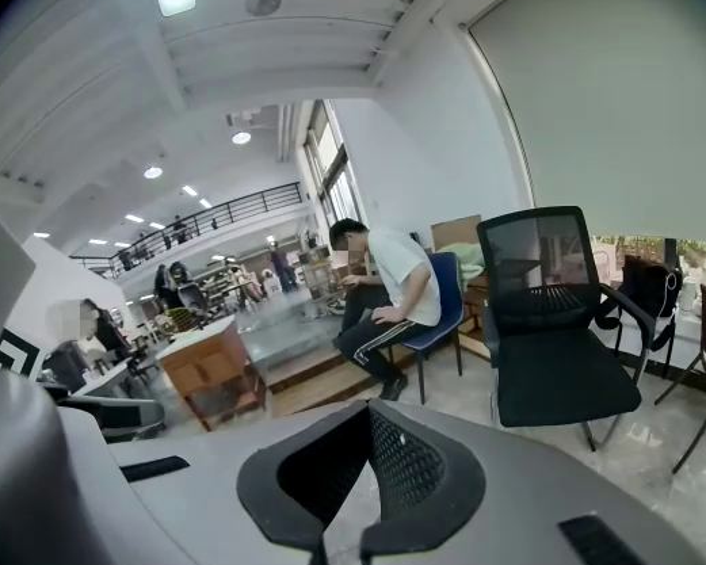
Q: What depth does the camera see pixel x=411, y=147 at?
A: about 1.78 m
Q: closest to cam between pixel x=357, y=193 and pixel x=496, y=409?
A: pixel x=496, y=409
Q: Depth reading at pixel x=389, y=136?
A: about 1.99 m
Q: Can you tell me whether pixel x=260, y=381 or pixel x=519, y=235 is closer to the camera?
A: pixel x=519, y=235
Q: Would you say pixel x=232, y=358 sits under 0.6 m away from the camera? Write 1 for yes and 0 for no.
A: 0
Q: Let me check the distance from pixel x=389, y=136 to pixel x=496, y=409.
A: about 2.52 m
